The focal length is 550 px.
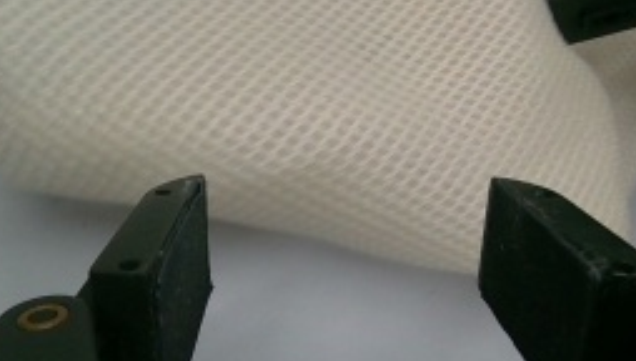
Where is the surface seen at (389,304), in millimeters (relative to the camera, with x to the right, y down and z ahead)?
(25, 43, 189)

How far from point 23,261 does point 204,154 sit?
0.212ft

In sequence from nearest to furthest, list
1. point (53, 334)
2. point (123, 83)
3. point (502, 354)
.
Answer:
point (53, 334), point (123, 83), point (502, 354)

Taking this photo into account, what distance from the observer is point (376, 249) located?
17.7 cm

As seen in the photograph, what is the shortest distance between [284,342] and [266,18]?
0.10m

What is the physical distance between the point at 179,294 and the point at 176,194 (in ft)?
0.07

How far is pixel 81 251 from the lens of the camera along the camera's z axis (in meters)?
0.16

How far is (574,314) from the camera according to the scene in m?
0.08

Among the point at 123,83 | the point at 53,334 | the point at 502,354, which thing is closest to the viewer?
the point at 53,334

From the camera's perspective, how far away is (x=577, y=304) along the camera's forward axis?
7.6cm

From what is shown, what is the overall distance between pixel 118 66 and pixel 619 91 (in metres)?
0.21

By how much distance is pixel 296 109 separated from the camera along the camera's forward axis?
155 mm

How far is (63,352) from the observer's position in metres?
0.06

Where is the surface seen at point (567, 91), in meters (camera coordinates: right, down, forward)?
(0.091, -0.032, 0.205)

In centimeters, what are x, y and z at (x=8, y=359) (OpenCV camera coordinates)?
(-3.6, 2.1, 6.0)

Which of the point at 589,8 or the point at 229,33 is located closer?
the point at 229,33

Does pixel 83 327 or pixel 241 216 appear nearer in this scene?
pixel 83 327

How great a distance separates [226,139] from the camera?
0.15 m

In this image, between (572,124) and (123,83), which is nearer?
(123,83)

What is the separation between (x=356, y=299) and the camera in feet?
0.61

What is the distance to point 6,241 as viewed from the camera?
0.16m

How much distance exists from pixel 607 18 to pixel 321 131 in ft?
0.43

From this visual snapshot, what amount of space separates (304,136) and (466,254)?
67 millimetres
